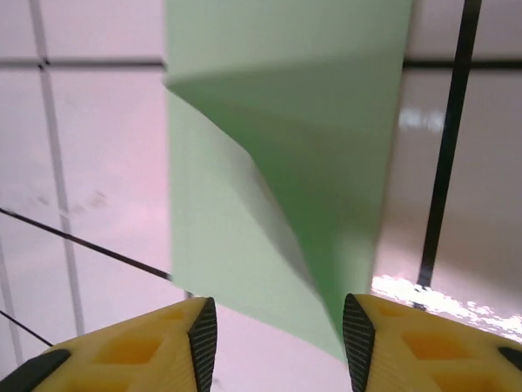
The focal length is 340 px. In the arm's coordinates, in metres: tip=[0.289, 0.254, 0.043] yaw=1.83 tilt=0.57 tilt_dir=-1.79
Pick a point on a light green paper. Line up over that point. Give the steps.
Light green paper: pixel (287, 58)
Where the gripper would land: (329, 262)
Offset right in the picture ≈ -0.014 m
Offset up in the picture ≈ 0.071 m
Picture right, in the arm's axes = (cos(yaw), sin(yaw)) = (cos(1.83), sin(1.83)) = (-0.256, 0.967)
Picture up, in the arm's axes = (-sin(yaw), cos(yaw)) = (-0.967, -0.256)
Move = offset right * picture right + offset up * picture up = -0.014 * (-0.256, 0.967) + 0.071 * (-0.967, -0.256) = (-0.065, -0.032) m
Goal = tip + move = (0.289, 0.254) + (-0.065, -0.032) = (0.224, 0.222) m
Length of the move = sqrt((-0.065)^2 + (-0.032)^2) = 0.072 m
Already lined up (within 0.02 m)? 0.072 >= 0.02, so no
